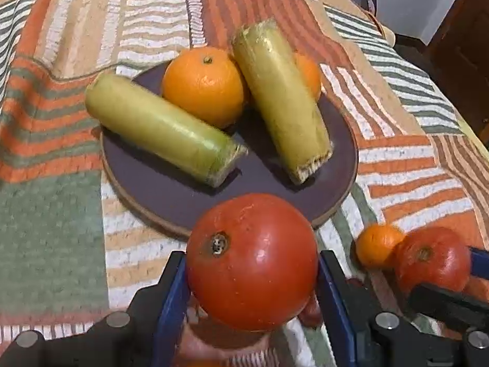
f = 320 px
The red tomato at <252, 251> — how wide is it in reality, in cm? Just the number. 4.5
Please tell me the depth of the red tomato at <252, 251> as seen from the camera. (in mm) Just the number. 96
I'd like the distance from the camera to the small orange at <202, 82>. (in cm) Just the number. 21.0
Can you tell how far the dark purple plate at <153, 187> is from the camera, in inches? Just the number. 7.7
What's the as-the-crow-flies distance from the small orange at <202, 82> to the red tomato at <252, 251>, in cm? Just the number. 14.8
